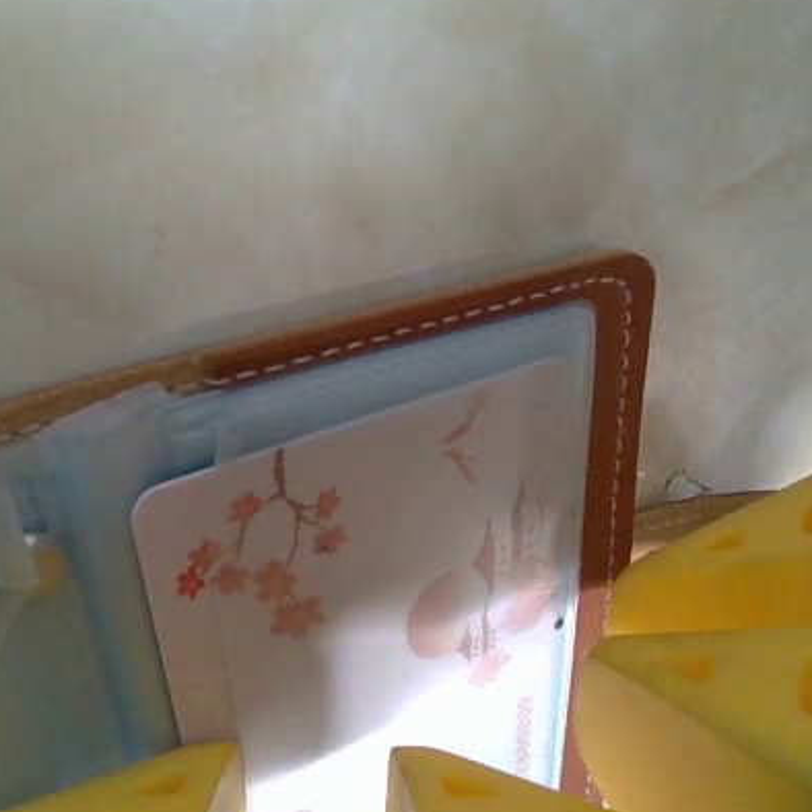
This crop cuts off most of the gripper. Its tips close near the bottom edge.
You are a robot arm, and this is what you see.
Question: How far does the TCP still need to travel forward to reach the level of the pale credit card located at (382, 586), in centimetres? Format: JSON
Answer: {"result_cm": 1}

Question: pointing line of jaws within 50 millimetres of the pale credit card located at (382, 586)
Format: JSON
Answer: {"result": true}

